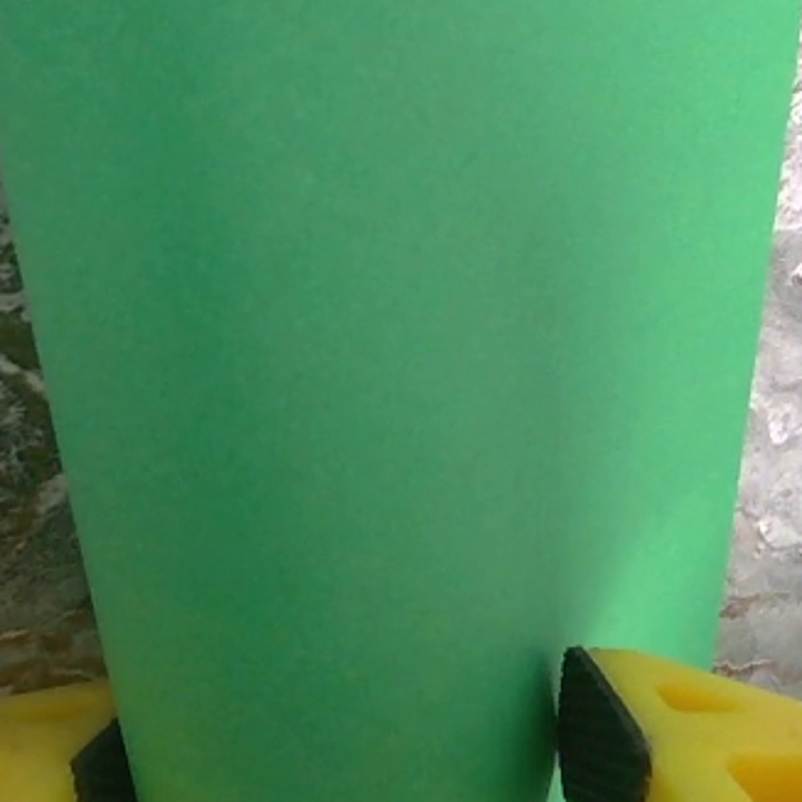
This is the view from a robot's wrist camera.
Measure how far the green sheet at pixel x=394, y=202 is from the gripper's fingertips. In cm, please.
5.0
